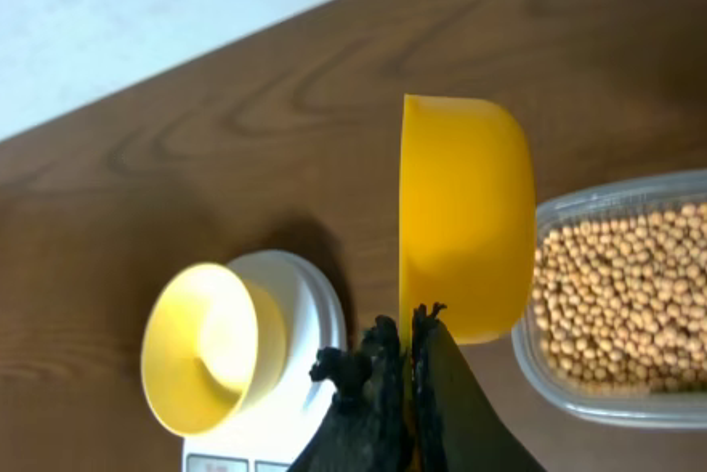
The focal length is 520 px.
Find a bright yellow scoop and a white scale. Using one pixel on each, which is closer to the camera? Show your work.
Bright yellow scoop: pixel (465, 161), depth ≈ 11.6 cm
White scale: pixel (255, 445), depth ≈ 39.8 cm
Depths: 11.6 < 39.8
Closer to the camera: bright yellow scoop
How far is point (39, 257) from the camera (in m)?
0.655
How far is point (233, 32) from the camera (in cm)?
57.7
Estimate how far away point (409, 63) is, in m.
0.465
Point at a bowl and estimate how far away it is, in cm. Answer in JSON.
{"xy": [629, 198], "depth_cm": 28.4}
